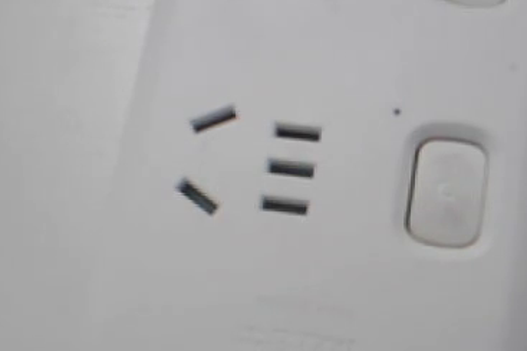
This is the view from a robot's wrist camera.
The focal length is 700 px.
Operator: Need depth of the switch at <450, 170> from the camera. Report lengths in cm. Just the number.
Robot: 10.2
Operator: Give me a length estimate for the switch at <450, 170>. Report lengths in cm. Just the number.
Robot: 1.6
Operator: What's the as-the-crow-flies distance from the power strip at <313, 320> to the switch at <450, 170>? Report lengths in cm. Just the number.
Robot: 2.9
